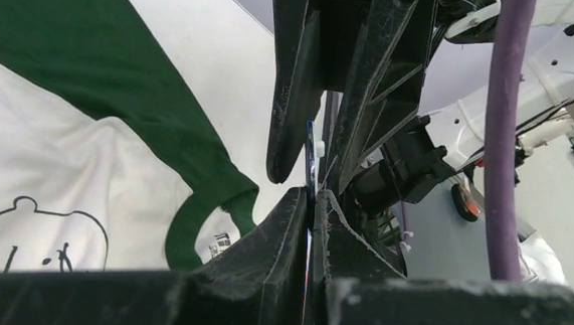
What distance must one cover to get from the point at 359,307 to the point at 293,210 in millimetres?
87

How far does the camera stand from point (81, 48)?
41.1cm

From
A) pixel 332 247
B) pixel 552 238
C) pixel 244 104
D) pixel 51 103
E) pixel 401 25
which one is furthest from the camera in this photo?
pixel 552 238

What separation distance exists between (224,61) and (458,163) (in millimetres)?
322

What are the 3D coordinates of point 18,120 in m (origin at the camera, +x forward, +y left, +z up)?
(0.331, 0.194, 0.031)

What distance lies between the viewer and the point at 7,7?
378 millimetres

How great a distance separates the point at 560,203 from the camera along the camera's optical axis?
240.3cm

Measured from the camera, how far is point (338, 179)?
0.16 metres

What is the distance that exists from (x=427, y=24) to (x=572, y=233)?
8.657ft

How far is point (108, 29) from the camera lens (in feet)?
1.47

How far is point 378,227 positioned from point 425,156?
141mm

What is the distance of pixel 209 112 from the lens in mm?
492

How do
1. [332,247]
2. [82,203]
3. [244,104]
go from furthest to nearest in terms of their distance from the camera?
[244,104], [82,203], [332,247]

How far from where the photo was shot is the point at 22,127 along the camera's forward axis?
330 mm

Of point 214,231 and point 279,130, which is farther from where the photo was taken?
point 214,231

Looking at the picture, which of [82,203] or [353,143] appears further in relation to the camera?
[82,203]

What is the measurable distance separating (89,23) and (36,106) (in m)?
0.13

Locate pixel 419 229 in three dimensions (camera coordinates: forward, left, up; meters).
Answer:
(0.707, -0.221, -0.111)

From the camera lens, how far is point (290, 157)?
0.17 meters

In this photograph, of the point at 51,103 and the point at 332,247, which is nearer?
the point at 332,247

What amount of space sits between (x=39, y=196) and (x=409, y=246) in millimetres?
504

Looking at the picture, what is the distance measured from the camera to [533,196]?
8.280ft

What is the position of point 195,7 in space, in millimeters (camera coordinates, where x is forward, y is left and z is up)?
(589, 121, 208)
